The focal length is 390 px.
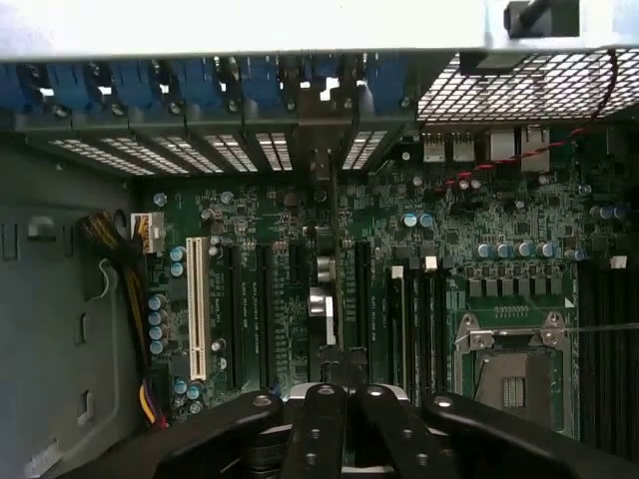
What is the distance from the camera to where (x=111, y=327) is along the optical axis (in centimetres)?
21.6

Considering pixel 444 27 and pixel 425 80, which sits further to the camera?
pixel 425 80

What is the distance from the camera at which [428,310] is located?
24.6cm

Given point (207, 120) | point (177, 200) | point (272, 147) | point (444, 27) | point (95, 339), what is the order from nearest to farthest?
point (444, 27) < point (207, 120) < point (272, 147) < point (95, 339) < point (177, 200)

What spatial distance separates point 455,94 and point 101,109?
14.3 centimetres

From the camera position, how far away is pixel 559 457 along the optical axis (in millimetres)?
79

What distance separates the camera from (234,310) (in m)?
0.245

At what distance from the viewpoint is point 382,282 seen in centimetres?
24.8

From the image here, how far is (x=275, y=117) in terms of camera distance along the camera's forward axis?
139mm

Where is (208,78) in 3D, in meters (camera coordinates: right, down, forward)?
(-0.035, -0.053, 0.125)

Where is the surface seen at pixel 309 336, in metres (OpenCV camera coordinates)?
(-0.006, 0.058, 0.249)

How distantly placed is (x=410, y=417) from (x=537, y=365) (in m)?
0.198

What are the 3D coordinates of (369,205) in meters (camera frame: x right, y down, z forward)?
(0.033, -0.025, 0.249)

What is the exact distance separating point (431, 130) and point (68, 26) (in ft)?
0.593

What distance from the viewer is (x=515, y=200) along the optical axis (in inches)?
9.81

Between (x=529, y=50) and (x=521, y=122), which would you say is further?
(x=521, y=122)

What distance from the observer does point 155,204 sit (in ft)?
0.807

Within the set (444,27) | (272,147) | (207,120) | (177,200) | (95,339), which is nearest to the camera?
(444,27)

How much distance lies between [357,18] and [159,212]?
0.616 ft

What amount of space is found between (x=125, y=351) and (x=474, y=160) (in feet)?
0.775

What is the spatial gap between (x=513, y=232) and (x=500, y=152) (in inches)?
2.22

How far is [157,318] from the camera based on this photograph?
23.9cm
